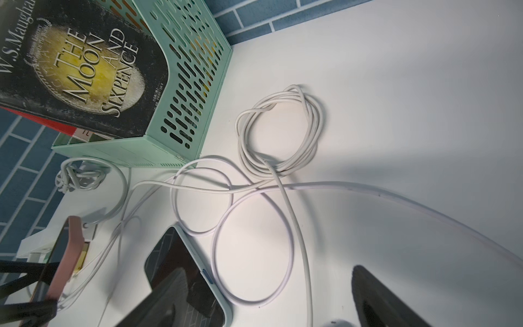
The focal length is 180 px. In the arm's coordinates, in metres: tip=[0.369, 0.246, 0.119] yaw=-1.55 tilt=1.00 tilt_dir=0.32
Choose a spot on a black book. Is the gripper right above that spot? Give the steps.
Black book: pixel (84, 68)
Spot straight below the gripper: (308, 271)
Offset right in the image ≈ -0.229 m
Offset up in the image ≈ 0.211 m
Image right, in the arm's axes = (cos(yaw), sin(yaw)) = (cos(-1.55), sin(-1.55)) = (0.021, -1.000)
Image up, in the arm's axes = (-sin(yaw), cos(yaw)) = (1.000, 0.021)
Move = offset right × image right + offset up × image up = -0.229 × (0.021, -1.000) + 0.211 × (1.000, 0.021) = (0.206, 0.233) m
New position = tip + move = (0.369, 0.246) + (0.206, 0.233) = (0.575, 0.479) m
Length of the move = √(0.206² + 0.233²) = 0.311 m
Lined up (within 0.02 m)? 0.311 ≥ 0.02, so no
